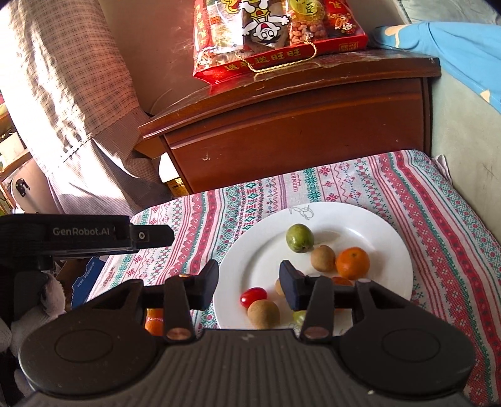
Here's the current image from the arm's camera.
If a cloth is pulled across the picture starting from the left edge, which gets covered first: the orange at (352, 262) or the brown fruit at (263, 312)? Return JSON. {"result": "the brown fruit"}
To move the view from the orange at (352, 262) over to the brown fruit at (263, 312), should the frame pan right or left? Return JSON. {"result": "left"}
